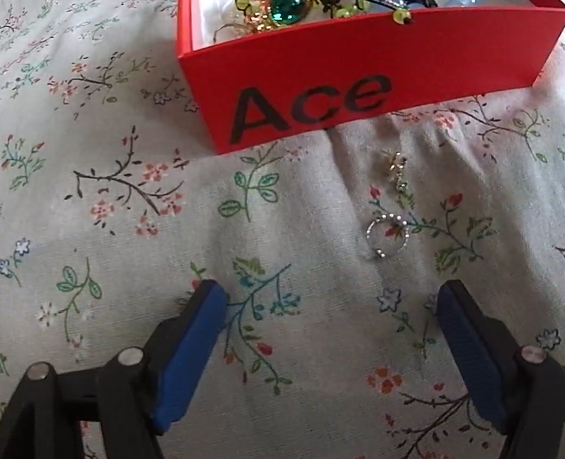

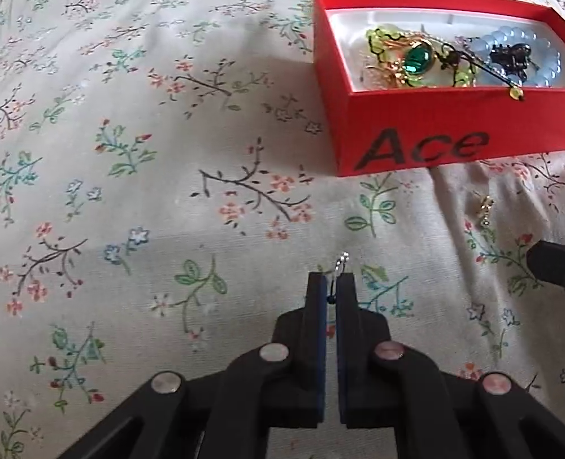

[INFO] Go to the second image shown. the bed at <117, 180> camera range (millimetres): 164
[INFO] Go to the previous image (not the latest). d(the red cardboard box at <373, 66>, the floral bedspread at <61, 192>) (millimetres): 146
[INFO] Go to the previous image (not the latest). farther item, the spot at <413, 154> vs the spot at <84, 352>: spot at <413, 154>
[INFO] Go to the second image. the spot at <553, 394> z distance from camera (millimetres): 109
